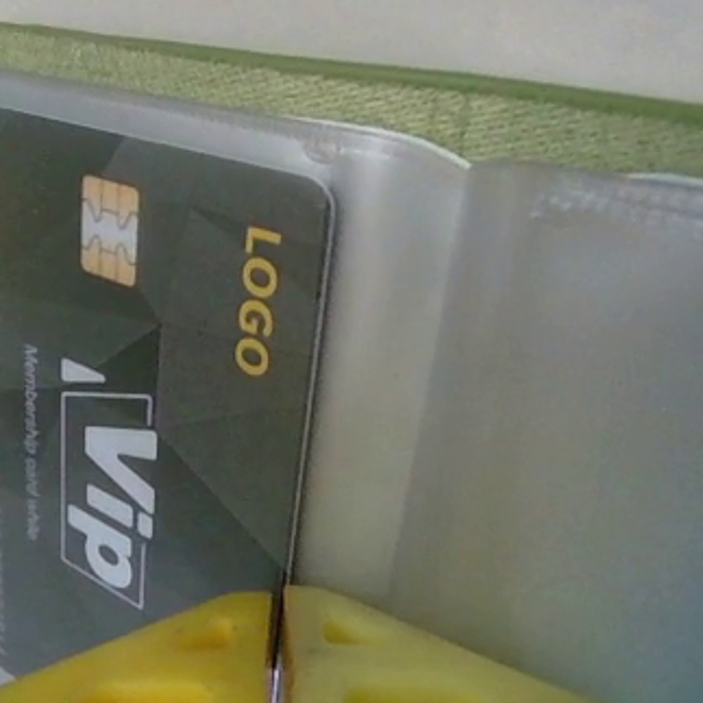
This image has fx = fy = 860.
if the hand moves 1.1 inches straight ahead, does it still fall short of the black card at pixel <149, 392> No.
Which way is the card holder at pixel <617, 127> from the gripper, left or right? Going by the photo, right.
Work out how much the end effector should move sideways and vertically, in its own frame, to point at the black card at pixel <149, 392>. It's 0.014 metres left and 0.022 metres up in the gripper's frame.
